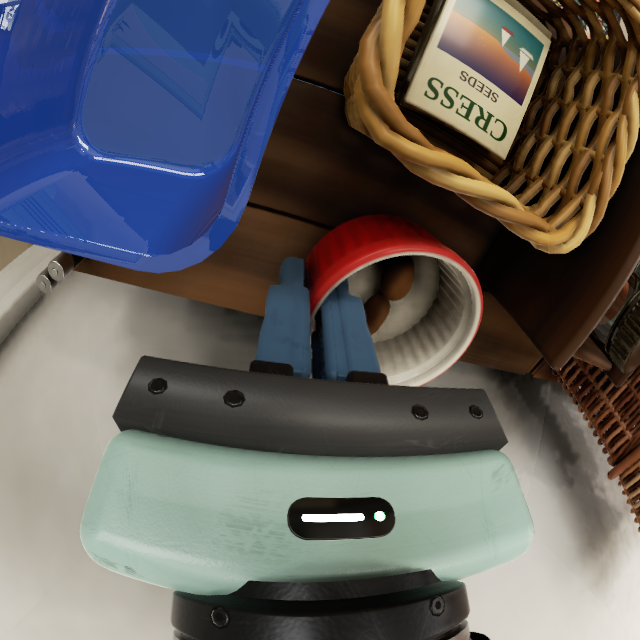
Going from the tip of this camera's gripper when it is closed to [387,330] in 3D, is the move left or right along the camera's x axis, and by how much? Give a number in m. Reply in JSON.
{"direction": "right", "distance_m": 0.047}

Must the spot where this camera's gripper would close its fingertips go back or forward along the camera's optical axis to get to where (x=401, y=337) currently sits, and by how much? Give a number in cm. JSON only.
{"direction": "forward", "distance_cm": 2.9}

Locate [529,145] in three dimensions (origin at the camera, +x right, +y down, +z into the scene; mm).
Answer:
(128, -107, 126)

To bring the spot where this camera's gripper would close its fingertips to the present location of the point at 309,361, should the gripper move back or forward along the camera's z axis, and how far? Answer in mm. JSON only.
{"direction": "back", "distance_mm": 63}

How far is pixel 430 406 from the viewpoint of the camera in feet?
0.223

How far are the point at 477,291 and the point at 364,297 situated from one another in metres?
0.063

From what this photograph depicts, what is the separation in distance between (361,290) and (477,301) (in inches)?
2.47

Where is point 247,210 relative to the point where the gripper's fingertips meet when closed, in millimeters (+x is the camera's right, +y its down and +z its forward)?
(-38, -47, 13)

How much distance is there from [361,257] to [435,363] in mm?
85

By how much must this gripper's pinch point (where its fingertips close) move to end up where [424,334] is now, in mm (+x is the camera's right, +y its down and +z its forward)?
(68, 27, 18)

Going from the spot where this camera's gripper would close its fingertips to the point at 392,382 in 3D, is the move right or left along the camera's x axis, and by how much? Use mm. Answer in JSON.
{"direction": "right", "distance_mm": 46}

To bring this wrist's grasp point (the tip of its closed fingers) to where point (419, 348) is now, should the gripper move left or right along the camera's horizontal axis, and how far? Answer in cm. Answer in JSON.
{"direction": "right", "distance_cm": 6.4}

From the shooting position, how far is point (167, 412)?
5.3 centimetres

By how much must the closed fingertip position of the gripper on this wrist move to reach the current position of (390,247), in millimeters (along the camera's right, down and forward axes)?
(31, -8, -48)

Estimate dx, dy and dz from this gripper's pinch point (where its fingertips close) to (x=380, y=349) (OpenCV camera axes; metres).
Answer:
(0.043, 0.037, 0.027)

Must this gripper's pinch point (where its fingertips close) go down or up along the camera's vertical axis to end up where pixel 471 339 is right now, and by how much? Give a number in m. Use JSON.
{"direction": "down", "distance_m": 0.029}

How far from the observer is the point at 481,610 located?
135 millimetres

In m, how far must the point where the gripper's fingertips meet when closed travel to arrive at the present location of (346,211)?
0.056

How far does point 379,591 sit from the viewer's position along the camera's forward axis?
0.099 feet

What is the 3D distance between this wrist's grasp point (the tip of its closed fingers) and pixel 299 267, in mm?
19
